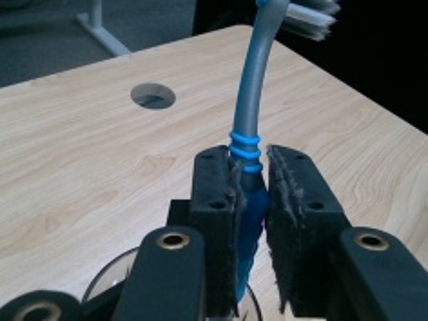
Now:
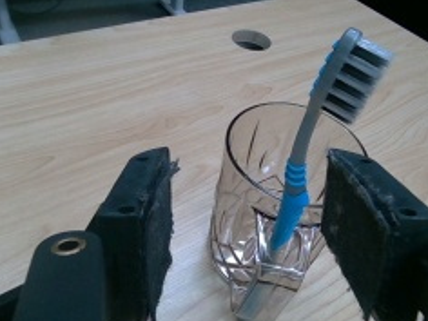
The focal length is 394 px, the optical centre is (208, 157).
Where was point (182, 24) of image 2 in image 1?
[71, 82]
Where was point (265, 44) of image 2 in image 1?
[169, 100]
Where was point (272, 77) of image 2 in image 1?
[177, 143]
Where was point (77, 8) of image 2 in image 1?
out of view
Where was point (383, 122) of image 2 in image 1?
hidden
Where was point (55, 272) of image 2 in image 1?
on the gripper
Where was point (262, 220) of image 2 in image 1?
out of view
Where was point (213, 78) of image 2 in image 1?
[107, 153]
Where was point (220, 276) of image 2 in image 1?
out of view
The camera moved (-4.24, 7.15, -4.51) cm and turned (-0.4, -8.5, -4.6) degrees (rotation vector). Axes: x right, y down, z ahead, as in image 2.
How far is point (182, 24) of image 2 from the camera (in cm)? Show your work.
Same point in image 1: (71, 82)
Lens distortion: small
Corrected for the turn = (71, 82) rotated by (0.4, 8.5, 4.6) degrees = (140, 74)
Disparity in y = 74 − 24 = 50 px
Pixels from centre = 74 − 157 = -83 px
Depth = (focal length × move down − pixels from centre × move ahead) / disparity = (394 × 7.15 − (-83) × (-4.51)) / 50 = (2817.1 − 374.33) / 50 = 2442.77 / 50 = 48.9 cm
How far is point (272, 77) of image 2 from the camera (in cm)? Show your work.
Same point in image 1: (177, 143)
Lens distortion: small
Corrected for the turn = (177, 143) rotated by (0.4, 8.5, 4.6) degrees = (237, 140)
Disparity in y = 140 − 77 = 63 px
Pixels from centre = 140 − 157 = -17 px
Depth = (focal length × move down − pixels from centre × move ahead) / disparity = (394 × 7.15 − (-17) × (-4.51)) / 63 = (2817.1 − 76.67) / 63 = 2740.43 / 63 = 43.5 cm
